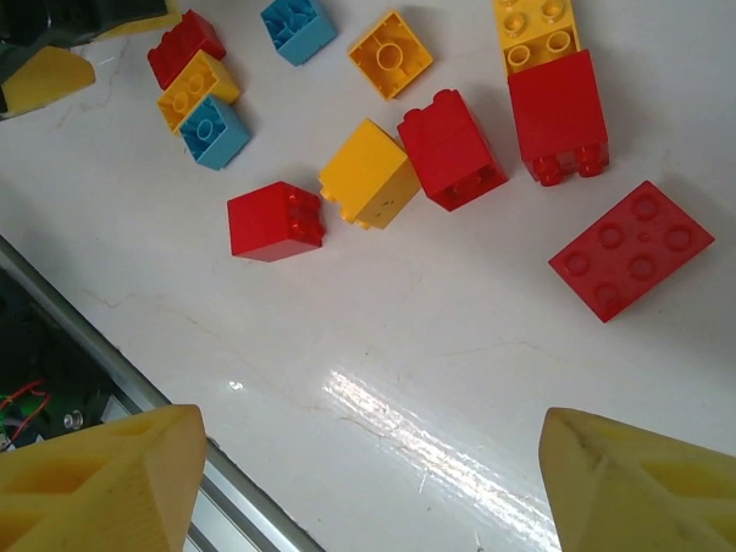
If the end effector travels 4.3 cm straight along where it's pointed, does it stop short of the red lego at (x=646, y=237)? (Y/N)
Y
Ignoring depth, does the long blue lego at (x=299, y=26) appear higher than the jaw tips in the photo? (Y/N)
Y.
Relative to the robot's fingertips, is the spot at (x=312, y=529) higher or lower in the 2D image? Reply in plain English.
The spot at (x=312, y=529) is lower in the 2D image.
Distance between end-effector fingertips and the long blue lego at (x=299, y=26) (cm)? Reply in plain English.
Straight-line range from the fingertips to the long blue lego at (x=299, y=26): 25.7 cm.
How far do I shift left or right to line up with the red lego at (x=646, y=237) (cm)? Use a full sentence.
Centering the tool tip on the red lego at (x=646, y=237) calls for a sideways translation of 10.2 cm right.
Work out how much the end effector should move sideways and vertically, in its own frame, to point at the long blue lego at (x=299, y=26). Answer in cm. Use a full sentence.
The sideways and vertical offset from the gripper's axis to the long blue lego at (x=299, y=26) is 4.3 cm left and 6.8 cm up.
